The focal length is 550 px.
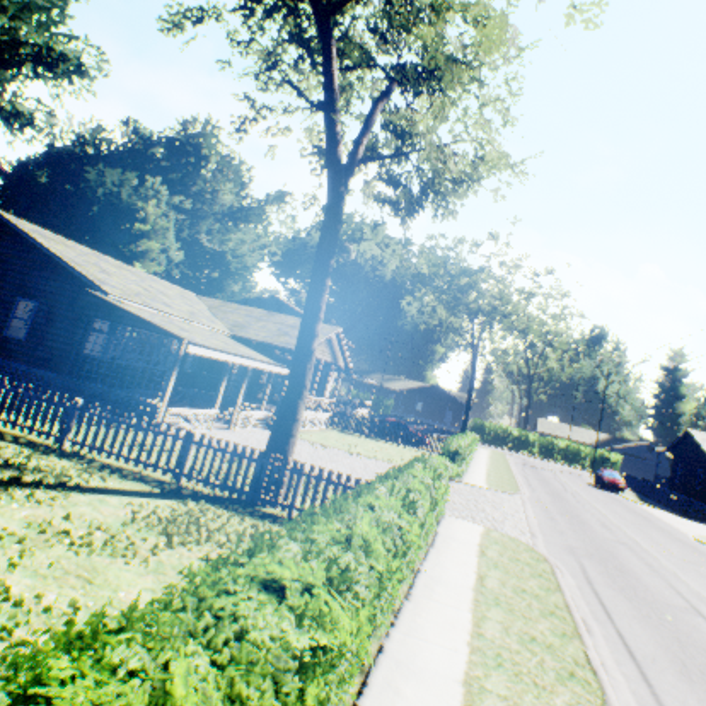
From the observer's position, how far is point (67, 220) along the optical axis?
57631mm

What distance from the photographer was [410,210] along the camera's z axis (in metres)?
17.2

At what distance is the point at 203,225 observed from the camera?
215 ft

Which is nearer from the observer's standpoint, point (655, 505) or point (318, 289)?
point (318, 289)

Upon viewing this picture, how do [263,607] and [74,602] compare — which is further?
[74,602]

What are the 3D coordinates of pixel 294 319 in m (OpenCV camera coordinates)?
(-3.60, -2.43, 35.85)

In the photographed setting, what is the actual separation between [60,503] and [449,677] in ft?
25.2

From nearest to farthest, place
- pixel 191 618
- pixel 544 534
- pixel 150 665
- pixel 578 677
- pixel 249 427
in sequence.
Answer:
pixel 150 665, pixel 191 618, pixel 578 677, pixel 544 534, pixel 249 427

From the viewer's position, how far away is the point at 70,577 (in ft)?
27.2

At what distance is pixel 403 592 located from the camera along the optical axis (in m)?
10.2

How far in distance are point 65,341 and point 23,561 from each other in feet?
52.2

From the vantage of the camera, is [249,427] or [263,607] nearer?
[263,607]

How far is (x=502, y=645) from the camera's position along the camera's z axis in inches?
350

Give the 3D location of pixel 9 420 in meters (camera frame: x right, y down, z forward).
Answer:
(-9.14, 1.62, 16.20)

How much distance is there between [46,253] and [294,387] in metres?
14.8

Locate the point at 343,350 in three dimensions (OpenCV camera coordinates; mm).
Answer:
(-442, -471, 38506)

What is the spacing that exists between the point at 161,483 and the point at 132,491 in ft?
4.34

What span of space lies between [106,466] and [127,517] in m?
3.73

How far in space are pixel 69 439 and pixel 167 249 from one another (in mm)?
48020

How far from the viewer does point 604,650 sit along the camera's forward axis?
9.96 meters

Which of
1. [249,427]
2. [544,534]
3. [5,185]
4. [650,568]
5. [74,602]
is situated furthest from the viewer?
[5,185]

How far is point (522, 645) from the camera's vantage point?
907 cm

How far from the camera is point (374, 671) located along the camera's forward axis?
730 centimetres
